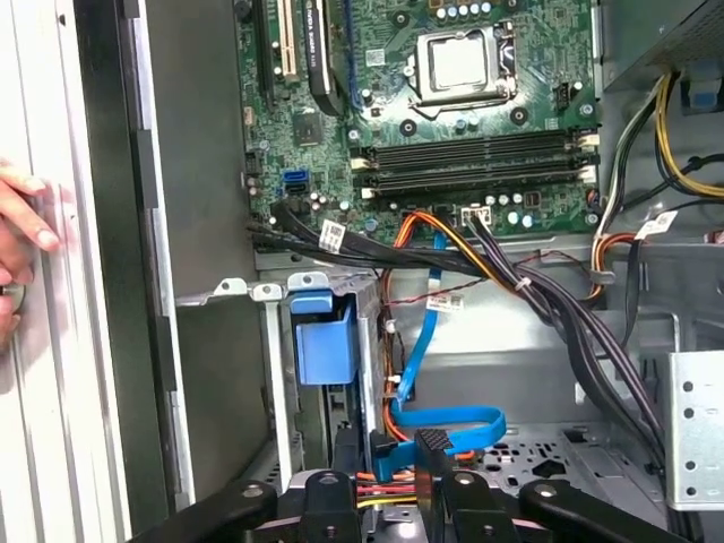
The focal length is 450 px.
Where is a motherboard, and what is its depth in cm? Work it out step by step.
Pixel: (388, 108)
Edges: (243, 121), (597, 121)
Span in the image = 597 - 243 = 354 px
Real span ≈ 24.6 cm
Depth = focal length * real span / span in the image = 450 * 24.6 / 354 = 31.3 cm
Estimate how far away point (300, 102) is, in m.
0.32
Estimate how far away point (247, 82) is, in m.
0.33
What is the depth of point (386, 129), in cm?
31.7
